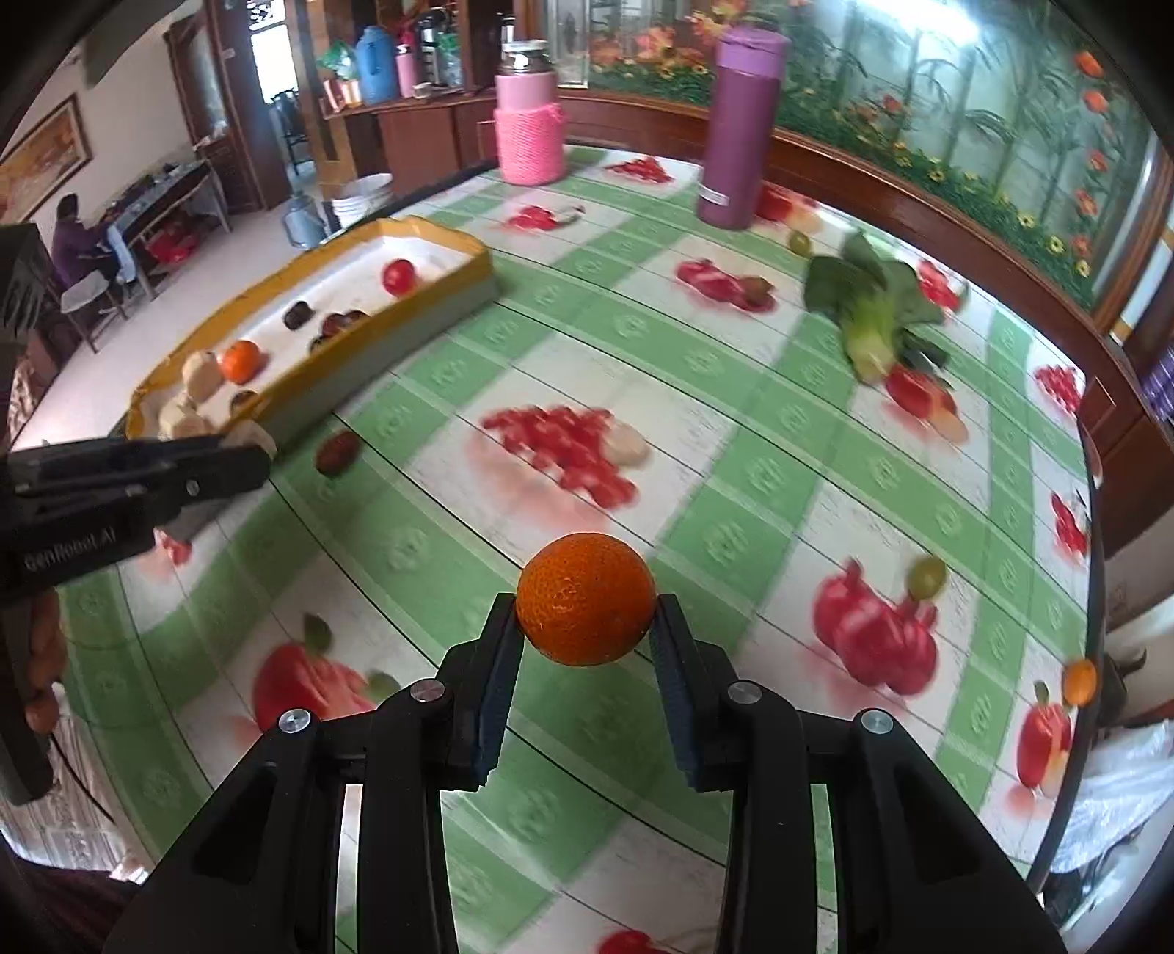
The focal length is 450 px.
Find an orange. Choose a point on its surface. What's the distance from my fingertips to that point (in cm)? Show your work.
Where the fingertips would meet: pixel (586, 614), depth ≈ 12.9 cm
Orange: pixel (585, 607), depth ≈ 9.9 cm
Ahead = object depth − fingertip depth = 9.9 − 12.9 = -3.0 cm
Right of the fingertips ≈ 0.0 cm
Down from the fingertips ≈ -1.0 cm
Straight-line distance = √(ahead² + right² + down²) = √((-3.0)² + 0.0² + (-1.0)²) = 3.2 cm
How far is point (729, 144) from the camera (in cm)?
31.1
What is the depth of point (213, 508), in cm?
21.2
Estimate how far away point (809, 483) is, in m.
0.231
